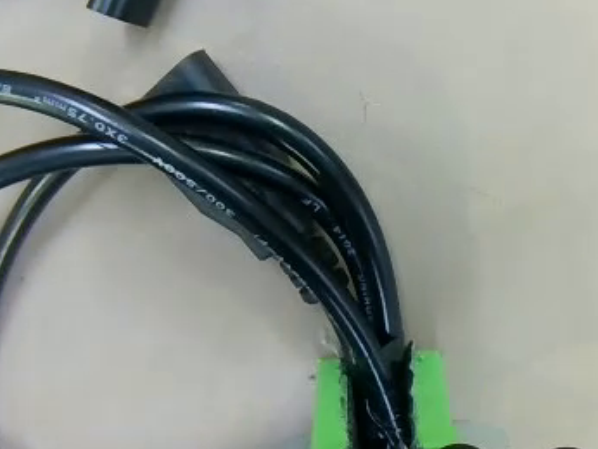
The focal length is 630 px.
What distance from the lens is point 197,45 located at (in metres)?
0.138

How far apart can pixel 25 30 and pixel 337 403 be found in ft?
0.371

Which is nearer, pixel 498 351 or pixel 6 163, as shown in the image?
pixel 6 163

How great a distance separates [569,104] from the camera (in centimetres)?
13.7

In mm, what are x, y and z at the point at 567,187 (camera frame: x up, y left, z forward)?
(9, -65, 143)

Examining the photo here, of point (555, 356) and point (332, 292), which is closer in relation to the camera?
point (332, 292)

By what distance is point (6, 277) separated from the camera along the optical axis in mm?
155

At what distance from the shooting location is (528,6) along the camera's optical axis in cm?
13.1

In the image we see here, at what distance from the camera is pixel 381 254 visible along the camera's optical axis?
0.441 feet

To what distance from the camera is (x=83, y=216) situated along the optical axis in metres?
0.151

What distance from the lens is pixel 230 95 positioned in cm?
13.0

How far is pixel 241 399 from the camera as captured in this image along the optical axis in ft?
0.536

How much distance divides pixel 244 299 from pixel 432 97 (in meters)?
0.067

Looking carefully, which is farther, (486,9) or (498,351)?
(498,351)

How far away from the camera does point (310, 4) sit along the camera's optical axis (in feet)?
0.440

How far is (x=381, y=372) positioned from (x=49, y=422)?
0.102 m

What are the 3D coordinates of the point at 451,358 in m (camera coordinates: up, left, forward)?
(-0.035, -0.039, 0.157)

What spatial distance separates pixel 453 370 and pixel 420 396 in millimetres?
37

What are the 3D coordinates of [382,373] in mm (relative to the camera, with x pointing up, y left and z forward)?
(-33, -18, 136)

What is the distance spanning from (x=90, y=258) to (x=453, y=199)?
0.299 ft
